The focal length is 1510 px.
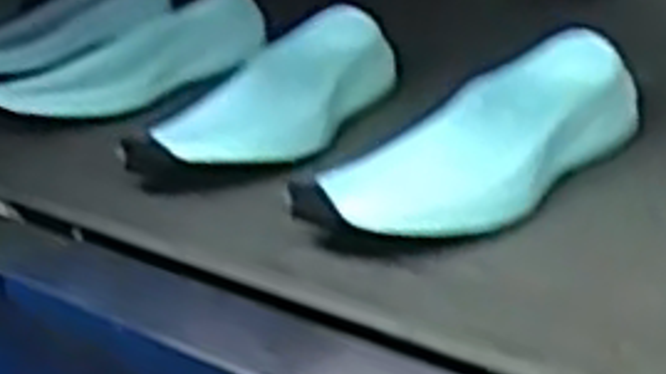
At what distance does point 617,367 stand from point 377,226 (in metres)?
0.148

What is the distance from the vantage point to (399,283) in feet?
2.005

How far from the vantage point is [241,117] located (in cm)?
80.7

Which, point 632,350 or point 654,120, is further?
point 654,120

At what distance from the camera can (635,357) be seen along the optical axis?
521mm

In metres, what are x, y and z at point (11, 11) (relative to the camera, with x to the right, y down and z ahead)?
(-0.252, -0.138, 1.200)

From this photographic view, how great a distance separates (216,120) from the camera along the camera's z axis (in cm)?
79.9

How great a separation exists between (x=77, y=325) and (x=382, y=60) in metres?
0.295

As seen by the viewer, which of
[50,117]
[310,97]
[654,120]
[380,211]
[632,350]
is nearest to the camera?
[632,350]

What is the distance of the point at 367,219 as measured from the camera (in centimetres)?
63.1

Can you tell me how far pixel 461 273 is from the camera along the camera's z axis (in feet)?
2.019

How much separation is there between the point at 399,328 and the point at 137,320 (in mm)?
121

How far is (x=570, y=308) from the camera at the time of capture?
0.564 m

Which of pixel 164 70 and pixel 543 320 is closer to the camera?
pixel 543 320

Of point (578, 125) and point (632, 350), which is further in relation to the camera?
point (578, 125)

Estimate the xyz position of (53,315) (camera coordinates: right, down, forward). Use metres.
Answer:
(-0.122, 0.056, 0.672)

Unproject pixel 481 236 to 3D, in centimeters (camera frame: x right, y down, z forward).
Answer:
(6.3, 2.1, 64.4)

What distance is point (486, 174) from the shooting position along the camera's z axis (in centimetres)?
65.8

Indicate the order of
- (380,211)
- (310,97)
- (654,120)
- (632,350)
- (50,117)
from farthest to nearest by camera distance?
1. (50,117)
2. (310,97)
3. (654,120)
4. (380,211)
5. (632,350)

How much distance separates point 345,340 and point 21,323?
0.205 meters

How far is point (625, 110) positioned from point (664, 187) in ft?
0.222

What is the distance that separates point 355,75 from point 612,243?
0.275 metres

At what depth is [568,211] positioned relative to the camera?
65.6cm
